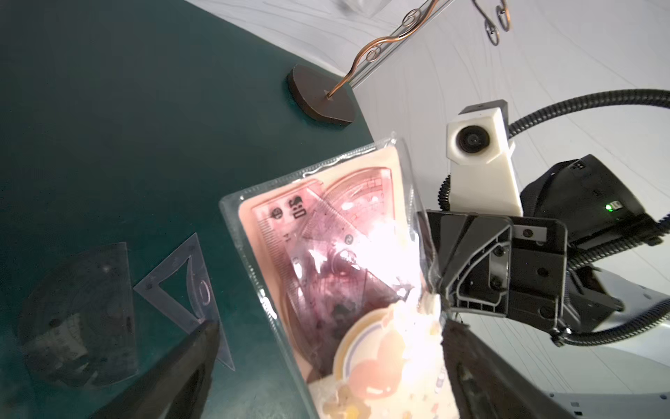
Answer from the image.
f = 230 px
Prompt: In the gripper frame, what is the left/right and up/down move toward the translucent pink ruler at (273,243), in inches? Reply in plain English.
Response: To line the gripper up with the translucent pink ruler at (273,243) in its own frame, it should move 1.0 inches to the left and 1.2 inches up.

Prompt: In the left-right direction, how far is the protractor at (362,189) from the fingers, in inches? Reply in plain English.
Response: The side-to-side move that centers the gripper on the protractor at (362,189) is 0.5 inches to the right.

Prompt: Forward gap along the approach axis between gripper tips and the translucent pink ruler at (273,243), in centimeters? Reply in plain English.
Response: Depth-wise, along the approach, the translucent pink ruler at (273,243) lies in front of the fingers by 1.9 centimeters.

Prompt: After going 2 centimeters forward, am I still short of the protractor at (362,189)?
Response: Yes

